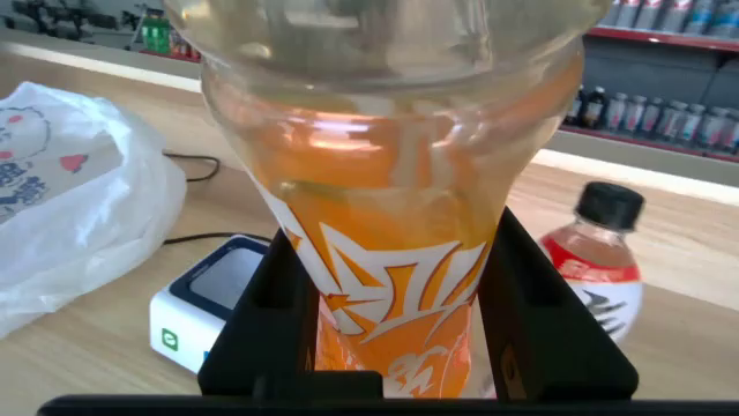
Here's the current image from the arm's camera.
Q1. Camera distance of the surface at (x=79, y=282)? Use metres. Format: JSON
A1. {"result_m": 0.346}

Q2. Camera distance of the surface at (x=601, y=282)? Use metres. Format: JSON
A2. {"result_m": 0.207}

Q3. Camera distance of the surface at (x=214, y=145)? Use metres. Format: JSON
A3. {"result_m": 0.717}

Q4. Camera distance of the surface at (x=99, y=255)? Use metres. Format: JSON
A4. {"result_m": 0.353}

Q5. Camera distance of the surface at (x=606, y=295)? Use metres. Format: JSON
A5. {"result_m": 0.207}

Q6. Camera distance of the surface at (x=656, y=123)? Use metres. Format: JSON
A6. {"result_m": 1.650}

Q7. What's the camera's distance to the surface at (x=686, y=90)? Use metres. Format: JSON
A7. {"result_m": 1.683}

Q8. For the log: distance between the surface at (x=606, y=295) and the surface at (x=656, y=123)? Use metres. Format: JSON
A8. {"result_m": 1.885}

